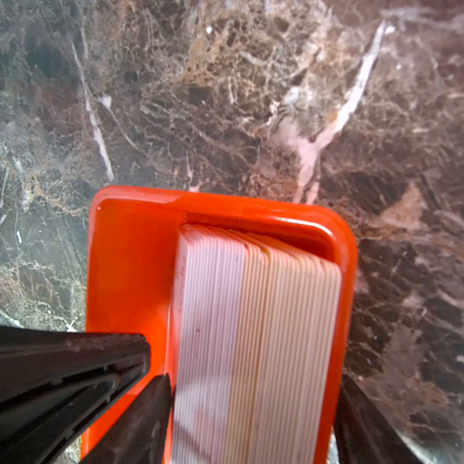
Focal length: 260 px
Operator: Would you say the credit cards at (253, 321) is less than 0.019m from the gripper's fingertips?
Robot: No.
